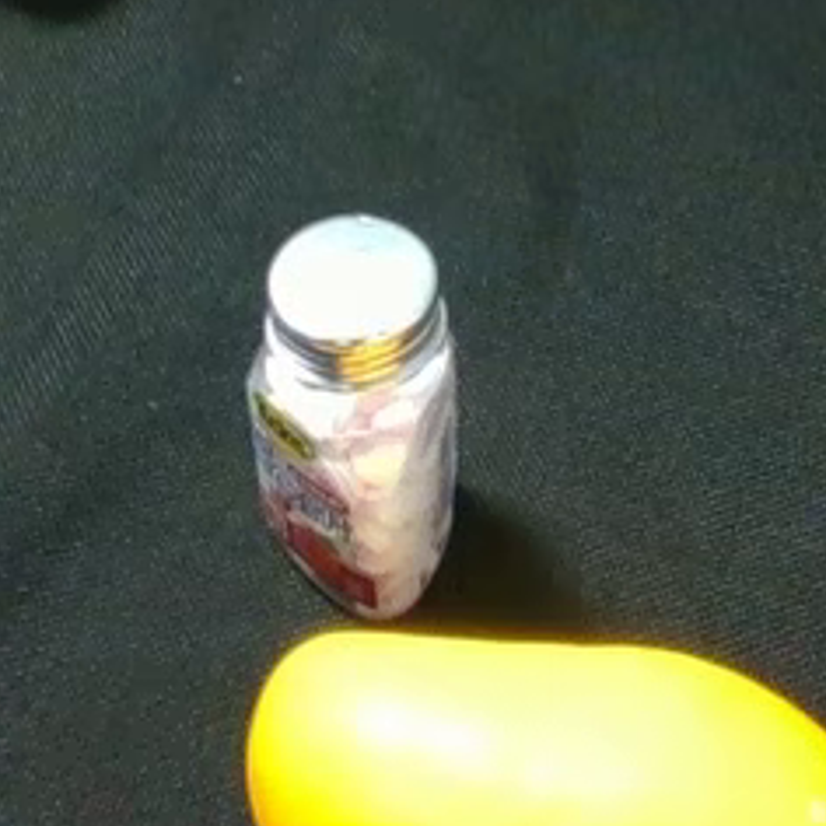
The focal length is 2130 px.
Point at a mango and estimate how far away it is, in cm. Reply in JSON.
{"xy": [488, 813], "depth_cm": 35.1}
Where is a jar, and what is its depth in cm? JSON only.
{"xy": [355, 358], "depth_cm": 37.6}
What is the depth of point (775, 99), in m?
0.529
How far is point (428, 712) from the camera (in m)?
0.364
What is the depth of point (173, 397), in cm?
46.4
